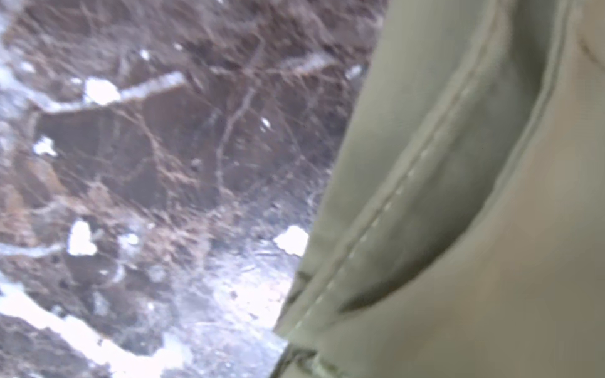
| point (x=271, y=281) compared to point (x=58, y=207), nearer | Point (x=271, y=281). |
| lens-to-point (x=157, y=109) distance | 12.9 cm. |
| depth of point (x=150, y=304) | 13.5 cm. |
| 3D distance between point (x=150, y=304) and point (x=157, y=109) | 5.2 cm. |
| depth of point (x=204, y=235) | 12.7 cm. |
